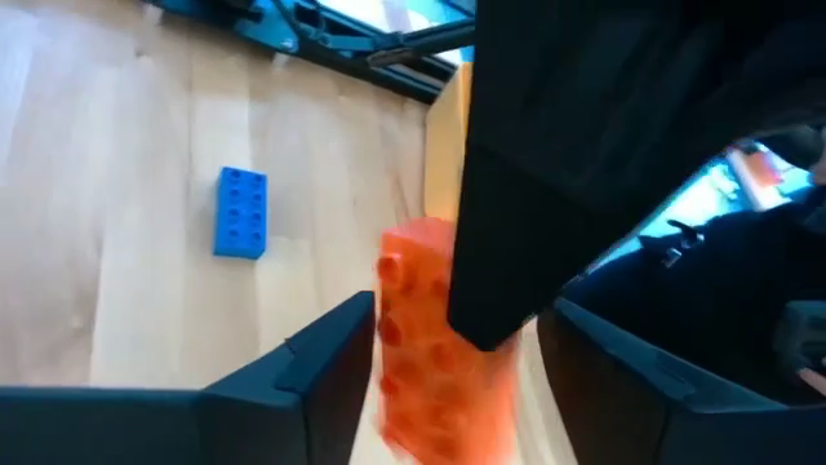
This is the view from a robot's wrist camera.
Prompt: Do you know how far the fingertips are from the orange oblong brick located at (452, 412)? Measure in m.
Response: 0.025 meters.

